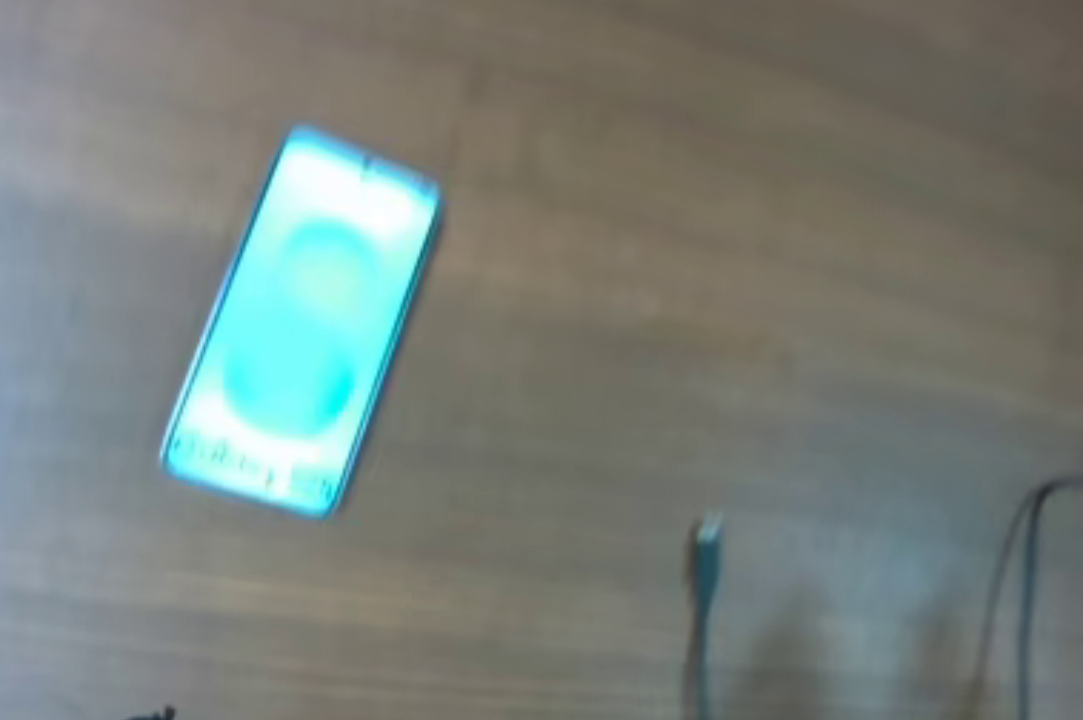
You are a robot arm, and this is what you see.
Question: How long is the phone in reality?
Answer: About 6.1in

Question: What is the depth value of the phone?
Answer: About 15.2in

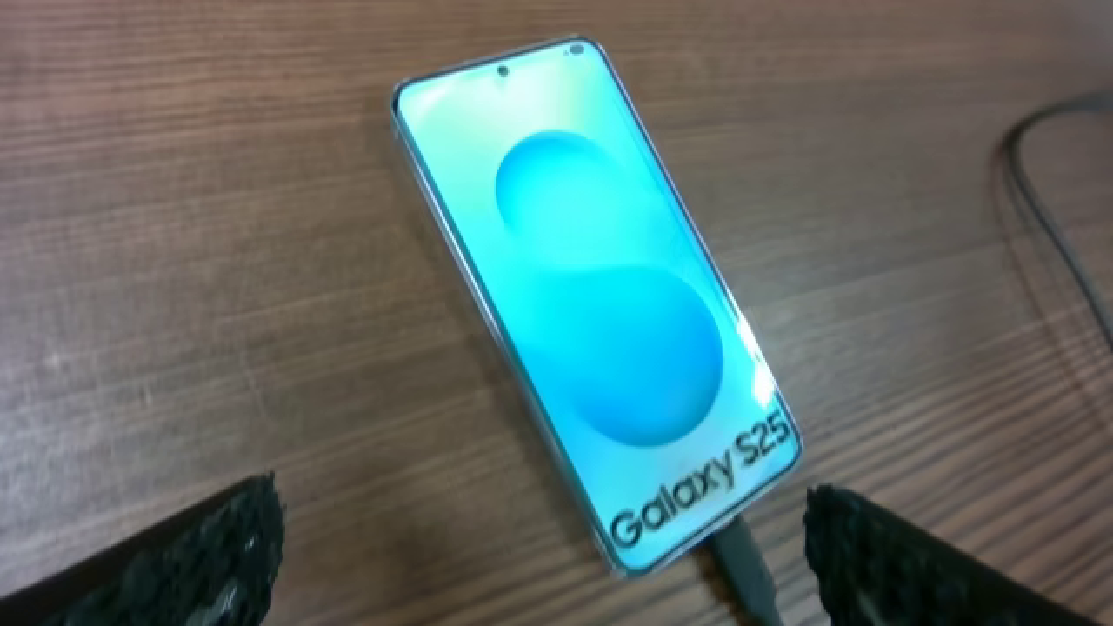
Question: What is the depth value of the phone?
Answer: About 6.2in

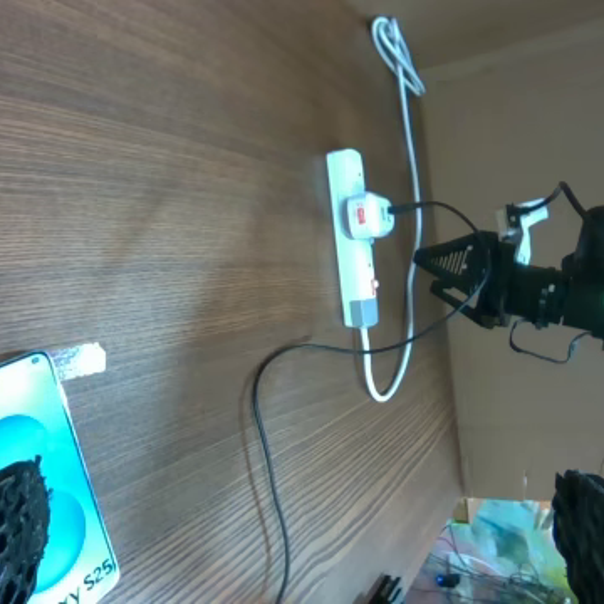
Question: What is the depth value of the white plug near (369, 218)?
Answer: About 23.1in

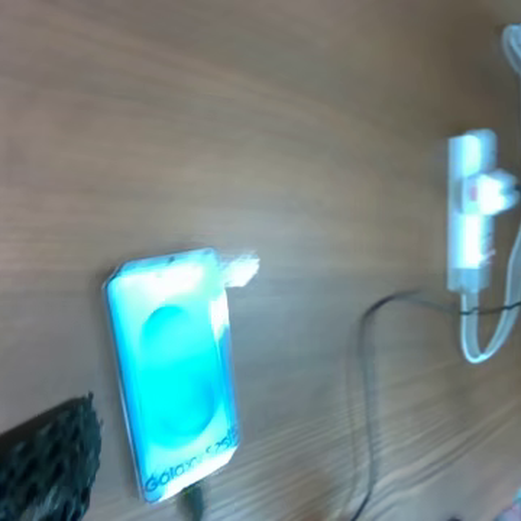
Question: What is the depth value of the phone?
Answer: About 11.5in

